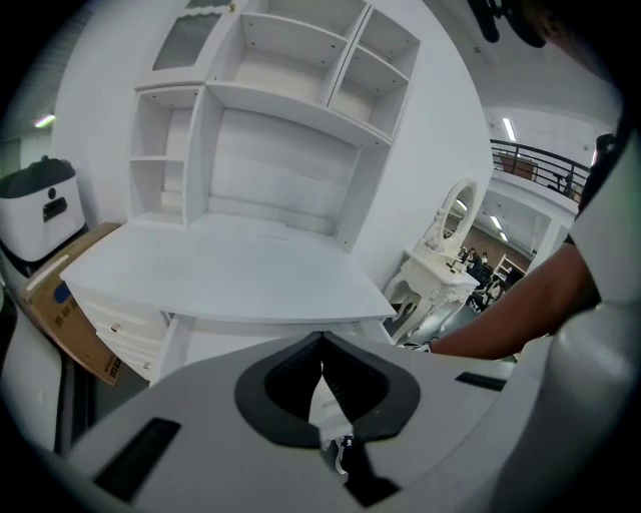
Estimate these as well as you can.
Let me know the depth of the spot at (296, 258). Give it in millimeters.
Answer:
535mm
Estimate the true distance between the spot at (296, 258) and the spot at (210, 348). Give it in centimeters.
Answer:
37.7cm
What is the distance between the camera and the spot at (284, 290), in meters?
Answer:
0.375m
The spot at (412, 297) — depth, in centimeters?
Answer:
133.4cm
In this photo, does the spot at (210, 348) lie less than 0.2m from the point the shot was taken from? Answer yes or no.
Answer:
no
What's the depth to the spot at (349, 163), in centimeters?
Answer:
71.8cm
